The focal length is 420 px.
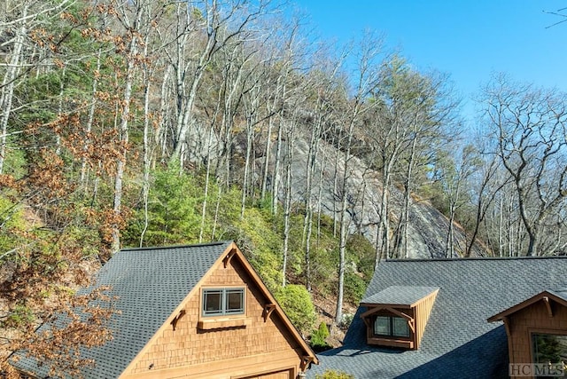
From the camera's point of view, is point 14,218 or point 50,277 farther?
point 14,218

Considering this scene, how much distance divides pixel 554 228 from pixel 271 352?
98.5 feet

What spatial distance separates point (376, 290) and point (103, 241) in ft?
36.8

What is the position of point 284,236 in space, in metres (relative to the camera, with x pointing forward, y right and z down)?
(23.25, 0.07, 2.60)

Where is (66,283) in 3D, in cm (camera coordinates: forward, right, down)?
(842, -436, 188)

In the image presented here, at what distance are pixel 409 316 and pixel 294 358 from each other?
186 inches

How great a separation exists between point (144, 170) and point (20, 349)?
11.5m

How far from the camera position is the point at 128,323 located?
980 cm

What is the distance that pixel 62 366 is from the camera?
7.98 metres

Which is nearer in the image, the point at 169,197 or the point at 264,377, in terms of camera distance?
the point at 264,377

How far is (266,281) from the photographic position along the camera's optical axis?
19.3m

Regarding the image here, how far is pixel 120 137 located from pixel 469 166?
2805 centimetres

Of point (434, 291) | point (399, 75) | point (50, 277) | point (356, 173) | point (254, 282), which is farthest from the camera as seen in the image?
point (356, 173)

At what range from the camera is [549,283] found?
46.5 ft

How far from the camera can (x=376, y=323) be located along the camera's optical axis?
15.6 metres

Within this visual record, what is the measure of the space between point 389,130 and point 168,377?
80.5 ft

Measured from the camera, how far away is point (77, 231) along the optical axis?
10.4 m

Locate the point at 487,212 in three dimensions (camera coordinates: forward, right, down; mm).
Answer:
(42500, 20651, 2329)

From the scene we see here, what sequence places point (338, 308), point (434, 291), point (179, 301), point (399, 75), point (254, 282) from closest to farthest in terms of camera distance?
point (179, 301)
point (254, 282)
point (434, 291)
point (338, 308)
point (399, 75)

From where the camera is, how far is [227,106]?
28.2m

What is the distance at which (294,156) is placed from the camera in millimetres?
37312

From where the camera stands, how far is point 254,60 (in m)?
32.8

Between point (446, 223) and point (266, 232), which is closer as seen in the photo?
point (266, 232)
